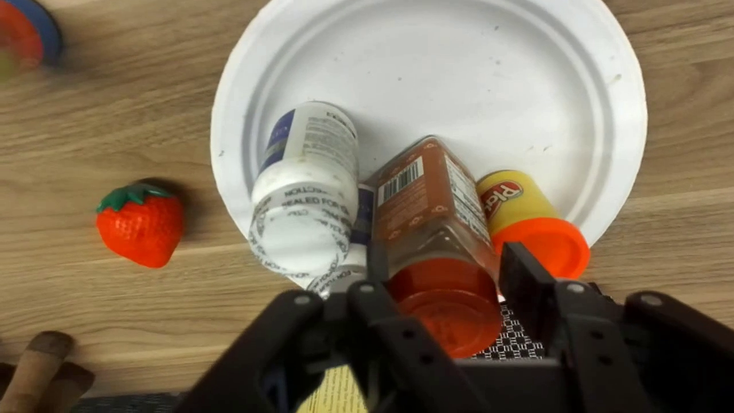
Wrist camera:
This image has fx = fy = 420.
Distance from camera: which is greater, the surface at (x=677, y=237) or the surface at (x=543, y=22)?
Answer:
The surface at (x=677, y=237).
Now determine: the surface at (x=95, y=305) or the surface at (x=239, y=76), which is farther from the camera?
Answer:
The surface at (x=95, y=305).
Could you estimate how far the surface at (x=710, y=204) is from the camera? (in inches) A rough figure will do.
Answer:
10 inches.
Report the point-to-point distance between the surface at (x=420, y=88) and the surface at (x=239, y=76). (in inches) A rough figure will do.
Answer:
3 inches.
